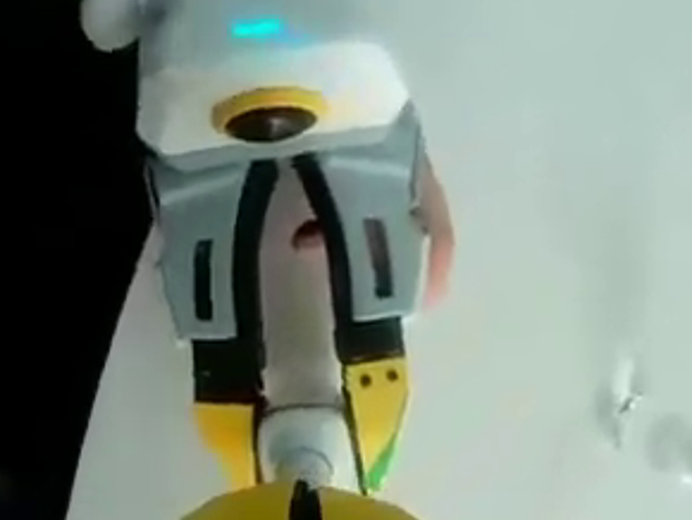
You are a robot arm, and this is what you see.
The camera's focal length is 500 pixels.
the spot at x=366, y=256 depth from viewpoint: 6.5 in
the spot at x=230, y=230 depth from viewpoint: 6.4 in
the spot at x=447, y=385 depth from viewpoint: 9.6 in
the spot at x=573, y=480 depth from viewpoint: 9.8 in
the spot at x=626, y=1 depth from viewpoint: 10.2 in
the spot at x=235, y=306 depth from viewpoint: 6.4 in
